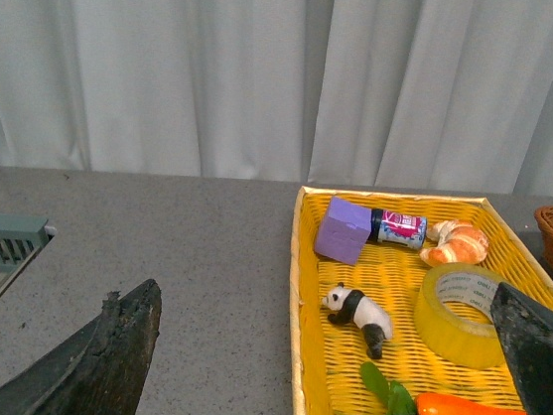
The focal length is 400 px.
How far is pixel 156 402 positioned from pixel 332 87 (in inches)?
19.65

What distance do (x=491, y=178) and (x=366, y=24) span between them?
37.5 cm

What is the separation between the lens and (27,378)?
0.066 m

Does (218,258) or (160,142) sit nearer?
(218,258)

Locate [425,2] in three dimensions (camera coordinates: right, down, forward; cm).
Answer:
(20.9, -28.8, 55.8)

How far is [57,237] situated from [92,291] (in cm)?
14.1

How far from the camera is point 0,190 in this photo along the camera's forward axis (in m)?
0.675

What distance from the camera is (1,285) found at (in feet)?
1.610

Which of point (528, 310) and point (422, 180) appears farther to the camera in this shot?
point (422, 180)

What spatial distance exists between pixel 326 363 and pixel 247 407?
0.087 m

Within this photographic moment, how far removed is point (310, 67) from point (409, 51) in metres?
0.155

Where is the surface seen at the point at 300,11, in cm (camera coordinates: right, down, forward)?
(3.6, -29.1, 59.6)

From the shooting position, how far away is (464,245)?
50.3 centimetres

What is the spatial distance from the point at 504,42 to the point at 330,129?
0.968 feet

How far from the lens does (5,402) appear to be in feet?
0.200

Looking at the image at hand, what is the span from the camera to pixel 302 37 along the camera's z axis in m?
0.614

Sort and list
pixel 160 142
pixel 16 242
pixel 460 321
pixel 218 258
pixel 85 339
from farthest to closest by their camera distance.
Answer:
pixel 160 142
pixel 16 242
pixel 218 258
pixel 460 321
pixel 85 339

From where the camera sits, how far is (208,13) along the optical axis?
0.615 metres

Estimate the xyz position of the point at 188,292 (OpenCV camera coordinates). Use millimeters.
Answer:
(-108, 104, 485)

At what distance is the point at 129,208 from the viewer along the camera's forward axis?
0.642m

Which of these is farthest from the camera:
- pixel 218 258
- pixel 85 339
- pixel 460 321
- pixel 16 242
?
pixel 16 242

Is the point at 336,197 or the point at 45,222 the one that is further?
the point at 45,222

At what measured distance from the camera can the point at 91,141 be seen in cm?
72.2
